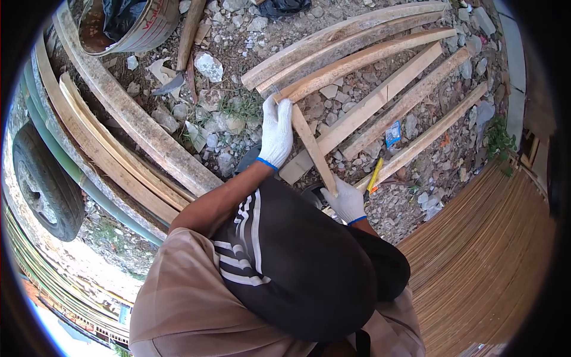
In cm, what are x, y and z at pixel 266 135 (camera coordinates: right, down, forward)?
(-3.3, -8.2, 36.6)

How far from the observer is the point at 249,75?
0.346 meters

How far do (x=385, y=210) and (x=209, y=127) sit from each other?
0.934 m

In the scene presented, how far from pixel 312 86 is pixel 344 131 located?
0.199 m

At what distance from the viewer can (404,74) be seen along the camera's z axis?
410mm

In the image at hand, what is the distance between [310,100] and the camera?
1.491ft

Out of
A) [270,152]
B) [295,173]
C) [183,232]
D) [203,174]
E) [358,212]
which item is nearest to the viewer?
[183,232]

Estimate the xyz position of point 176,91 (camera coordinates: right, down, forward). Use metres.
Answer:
(-0.258, -0.206, 0.356)

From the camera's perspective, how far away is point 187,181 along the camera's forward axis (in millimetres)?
437

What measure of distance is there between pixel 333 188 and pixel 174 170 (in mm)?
445

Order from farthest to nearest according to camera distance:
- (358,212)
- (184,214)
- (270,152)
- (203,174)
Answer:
(358,212) > (203,174) > (270,152) > (184,214)

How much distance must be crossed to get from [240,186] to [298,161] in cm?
24.1

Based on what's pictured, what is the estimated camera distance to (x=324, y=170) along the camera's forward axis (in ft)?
1.567

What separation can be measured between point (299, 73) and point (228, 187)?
0.290m

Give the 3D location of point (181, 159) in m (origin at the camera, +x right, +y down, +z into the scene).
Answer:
(-0.246, -0.040, 0.393)

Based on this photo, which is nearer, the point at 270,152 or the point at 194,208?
the point at 194,208

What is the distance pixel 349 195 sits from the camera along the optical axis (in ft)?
1.584

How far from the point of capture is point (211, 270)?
204 mm

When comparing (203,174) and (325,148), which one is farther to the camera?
(325,148)

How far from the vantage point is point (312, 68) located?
0.366 metres

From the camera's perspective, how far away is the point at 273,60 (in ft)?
1.098

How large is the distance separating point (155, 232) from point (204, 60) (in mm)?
469

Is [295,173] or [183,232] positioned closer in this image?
[183,232]
